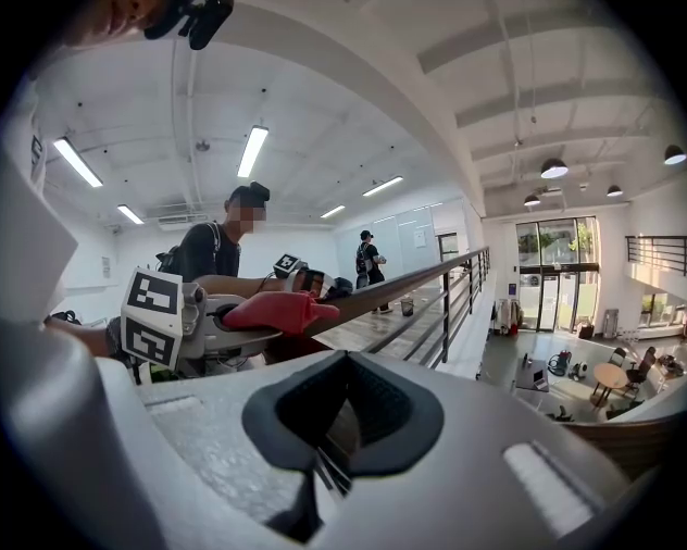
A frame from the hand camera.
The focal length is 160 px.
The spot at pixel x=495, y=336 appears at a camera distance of four hundred sixty-three centimetres.
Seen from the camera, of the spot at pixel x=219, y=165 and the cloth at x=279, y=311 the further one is the spot at pixel x=219, y=165.
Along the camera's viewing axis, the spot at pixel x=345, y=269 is six hundred fifty-three centimetres out.
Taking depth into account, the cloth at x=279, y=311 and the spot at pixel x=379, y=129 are three hundred eighty-five centimetres apart.
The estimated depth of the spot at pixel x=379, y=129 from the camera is two hundred fifty-seven centimetres.
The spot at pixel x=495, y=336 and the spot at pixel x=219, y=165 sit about nine hundred eighty-three centimetres from each other.
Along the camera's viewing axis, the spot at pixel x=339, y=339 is two hundred twenty-six centimetres out.
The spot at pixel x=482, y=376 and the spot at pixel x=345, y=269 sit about five hundred eighty-two centimetres from each other.
